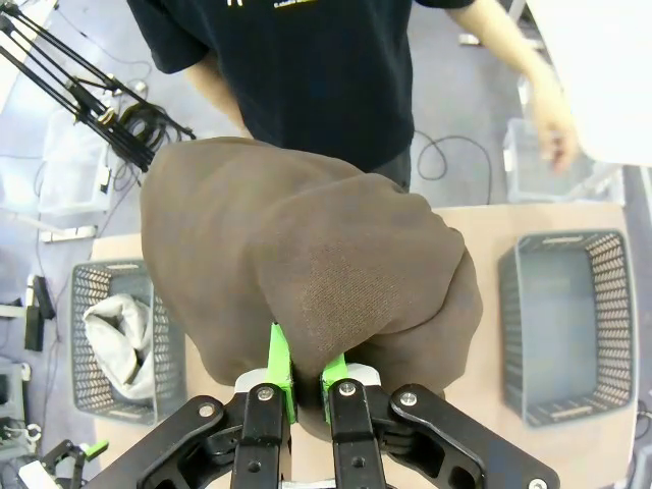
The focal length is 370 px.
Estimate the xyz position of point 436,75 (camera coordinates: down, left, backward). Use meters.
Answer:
(-0.899, -0.556, -1.670)

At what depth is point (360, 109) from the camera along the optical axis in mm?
566

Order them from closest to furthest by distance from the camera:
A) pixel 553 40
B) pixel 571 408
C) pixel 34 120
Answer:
pixel 571 408 → pixel 553 40 → pixel 34 120

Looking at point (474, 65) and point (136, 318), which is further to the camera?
point (474, 65)

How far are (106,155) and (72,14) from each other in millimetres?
2156

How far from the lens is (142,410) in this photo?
64.3cm

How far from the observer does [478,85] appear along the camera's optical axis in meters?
1.631

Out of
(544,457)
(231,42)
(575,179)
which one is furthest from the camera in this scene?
(575,179)

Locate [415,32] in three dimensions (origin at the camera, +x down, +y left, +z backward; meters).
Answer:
(-1.213, -0.485, -1.738)

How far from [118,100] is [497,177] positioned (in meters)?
2.240

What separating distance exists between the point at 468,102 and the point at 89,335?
70.10 inches

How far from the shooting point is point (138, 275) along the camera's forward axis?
726mm

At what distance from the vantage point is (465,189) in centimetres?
155.2

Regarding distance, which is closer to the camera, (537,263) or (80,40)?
(537,263)

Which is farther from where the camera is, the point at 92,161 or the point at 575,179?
the point at 92,161

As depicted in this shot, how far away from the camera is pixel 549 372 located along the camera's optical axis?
0.574 m

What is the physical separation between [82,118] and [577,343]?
5.506 ft

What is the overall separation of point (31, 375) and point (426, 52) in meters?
3.014

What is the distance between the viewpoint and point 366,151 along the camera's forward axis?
67.8 cm

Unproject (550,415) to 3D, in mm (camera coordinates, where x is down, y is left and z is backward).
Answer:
(264, -368, -491)

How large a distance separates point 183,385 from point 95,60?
265.9 cm

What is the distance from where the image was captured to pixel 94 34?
7.213ft

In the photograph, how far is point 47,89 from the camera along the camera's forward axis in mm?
924
